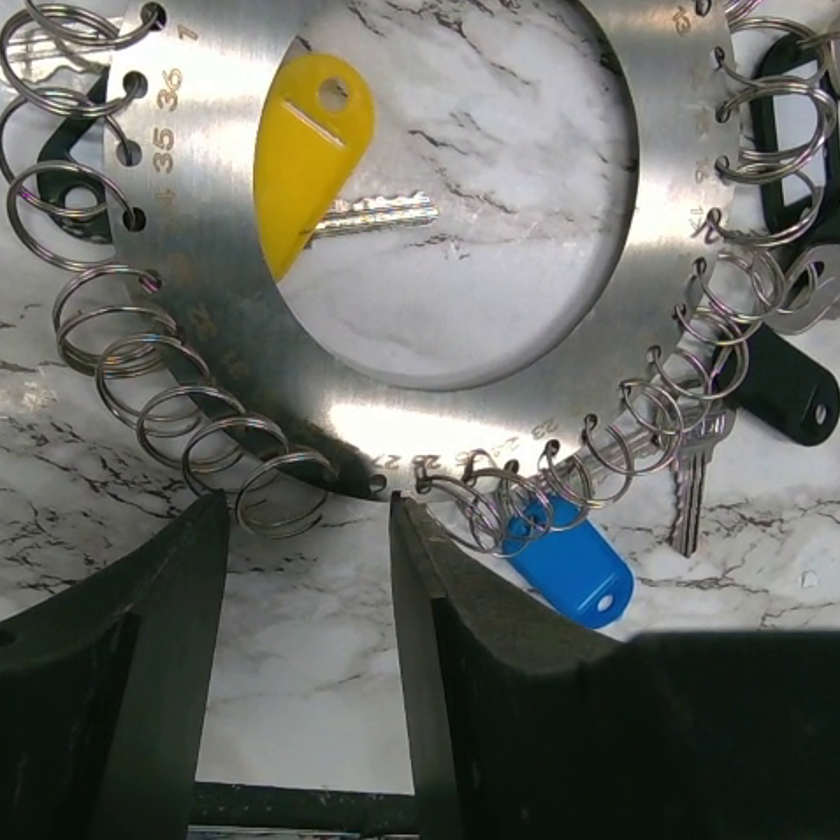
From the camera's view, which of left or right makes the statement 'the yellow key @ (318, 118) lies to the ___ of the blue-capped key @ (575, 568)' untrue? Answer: right
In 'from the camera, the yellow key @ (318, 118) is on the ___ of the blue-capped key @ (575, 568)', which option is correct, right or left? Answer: left
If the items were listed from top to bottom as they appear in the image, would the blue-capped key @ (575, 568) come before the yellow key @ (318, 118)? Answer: no
